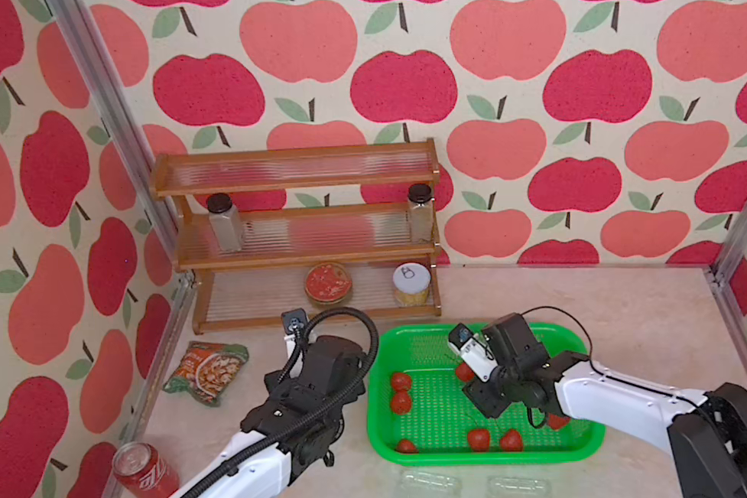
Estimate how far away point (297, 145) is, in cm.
105.4
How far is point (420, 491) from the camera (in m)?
0.916
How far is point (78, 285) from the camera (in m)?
0.895
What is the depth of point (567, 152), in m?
1.074
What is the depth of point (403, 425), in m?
0.989
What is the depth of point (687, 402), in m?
0.550
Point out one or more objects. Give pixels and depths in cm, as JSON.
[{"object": "soup seasoning packet", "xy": [207, 370], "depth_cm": 104.2}, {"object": "red round tin", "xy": [326, 286], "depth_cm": 114.0}, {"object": "yellow pull-tab can", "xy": [412, 281], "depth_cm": 112.5}, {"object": "wooden three-tier shelf", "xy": [306, 233], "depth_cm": 118.4}]
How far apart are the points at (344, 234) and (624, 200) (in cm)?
58.8
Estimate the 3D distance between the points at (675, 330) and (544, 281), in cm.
28.2
